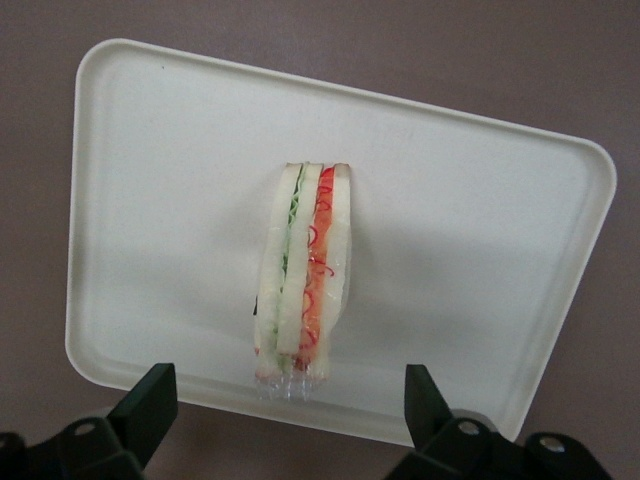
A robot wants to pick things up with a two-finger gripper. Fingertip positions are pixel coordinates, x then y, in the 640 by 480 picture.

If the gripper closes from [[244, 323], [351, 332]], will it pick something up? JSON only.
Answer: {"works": true}

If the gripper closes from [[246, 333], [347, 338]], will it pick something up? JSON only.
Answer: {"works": true}

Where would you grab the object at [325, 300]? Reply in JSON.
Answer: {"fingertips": [[230, 337], [375, 317]]}

